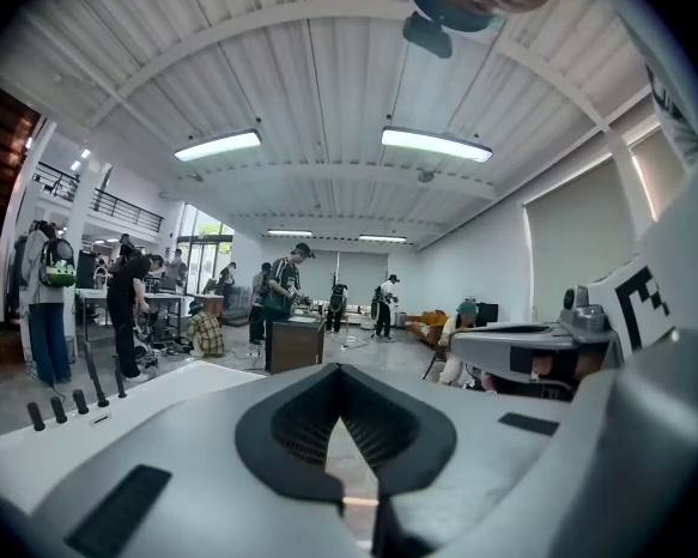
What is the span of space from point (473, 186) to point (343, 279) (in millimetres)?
3776

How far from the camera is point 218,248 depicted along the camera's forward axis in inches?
182.76

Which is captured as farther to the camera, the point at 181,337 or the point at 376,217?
the point at 376,217

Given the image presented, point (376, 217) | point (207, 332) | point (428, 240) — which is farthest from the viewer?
point (428, 240)

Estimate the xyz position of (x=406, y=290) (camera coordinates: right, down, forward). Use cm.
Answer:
(170.2, 33.7, 523.3)

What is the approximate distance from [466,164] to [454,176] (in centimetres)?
30.6

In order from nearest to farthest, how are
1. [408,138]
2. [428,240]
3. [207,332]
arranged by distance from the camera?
[408,138]
[207,332]
[428,240]

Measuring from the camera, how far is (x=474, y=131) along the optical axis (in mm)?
1464

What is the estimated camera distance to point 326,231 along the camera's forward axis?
15.600 ft

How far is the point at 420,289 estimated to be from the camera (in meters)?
5.173

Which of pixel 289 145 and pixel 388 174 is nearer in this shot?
pixel 289 145

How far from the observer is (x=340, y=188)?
3.046 metres

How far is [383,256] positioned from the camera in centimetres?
507.1

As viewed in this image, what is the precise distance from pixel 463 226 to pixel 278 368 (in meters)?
4.374

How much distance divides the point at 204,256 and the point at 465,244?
281.04 inches

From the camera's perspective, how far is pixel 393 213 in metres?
3.949

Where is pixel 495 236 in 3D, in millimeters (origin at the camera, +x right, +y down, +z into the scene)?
(2632, -755, 2737)

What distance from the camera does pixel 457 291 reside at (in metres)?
3.799

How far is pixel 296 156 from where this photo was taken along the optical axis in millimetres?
2175

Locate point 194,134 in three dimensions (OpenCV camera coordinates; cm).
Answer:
(-194.1, -186.1, 145.4)

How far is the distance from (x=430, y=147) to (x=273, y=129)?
1.778m

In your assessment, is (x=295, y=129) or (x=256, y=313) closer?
(x=295, y=129)

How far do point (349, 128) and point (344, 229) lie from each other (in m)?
3.019
